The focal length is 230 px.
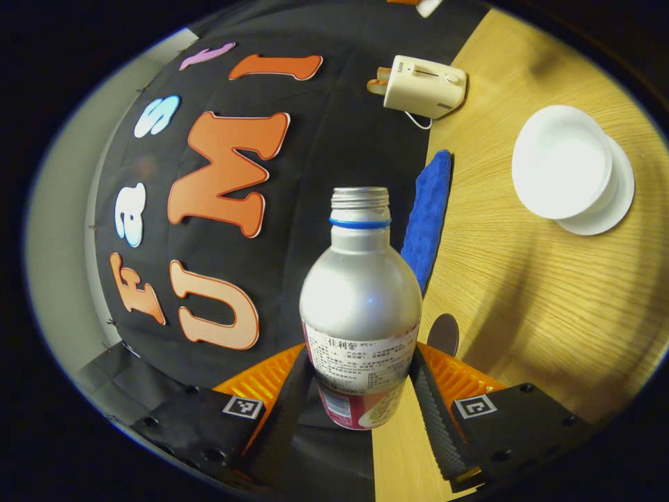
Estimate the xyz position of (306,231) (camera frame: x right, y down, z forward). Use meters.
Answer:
(-0.067, -0.053, 0.535)

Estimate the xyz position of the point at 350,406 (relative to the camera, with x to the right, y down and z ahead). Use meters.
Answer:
(0.007, 0.103, 0.100)

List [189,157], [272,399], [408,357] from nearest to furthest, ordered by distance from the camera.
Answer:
[272,399] < [408,357] < [189,157]

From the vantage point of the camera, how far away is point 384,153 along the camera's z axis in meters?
0.517

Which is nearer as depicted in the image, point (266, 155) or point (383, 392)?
point (383, 392)

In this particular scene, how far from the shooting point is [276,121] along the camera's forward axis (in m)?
0.478

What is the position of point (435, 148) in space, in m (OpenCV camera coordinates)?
(0.245, -0.295, 0.458)

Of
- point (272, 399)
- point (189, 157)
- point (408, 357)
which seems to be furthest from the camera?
point (189, 157)

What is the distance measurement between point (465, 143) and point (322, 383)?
1.414ft

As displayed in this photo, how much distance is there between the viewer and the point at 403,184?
0.526m

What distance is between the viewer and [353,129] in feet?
1.664

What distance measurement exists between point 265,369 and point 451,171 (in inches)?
17.03

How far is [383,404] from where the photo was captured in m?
0.102

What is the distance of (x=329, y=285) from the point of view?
0.302ft

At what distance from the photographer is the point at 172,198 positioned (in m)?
0.512

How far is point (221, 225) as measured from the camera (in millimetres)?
528

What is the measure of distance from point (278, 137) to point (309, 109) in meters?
0.134

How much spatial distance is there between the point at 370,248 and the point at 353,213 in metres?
0.018

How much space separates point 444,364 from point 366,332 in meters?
0.059

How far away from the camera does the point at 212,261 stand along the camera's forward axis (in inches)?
21.57

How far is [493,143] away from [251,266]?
1.918 ft

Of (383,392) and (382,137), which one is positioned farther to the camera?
(382,137)
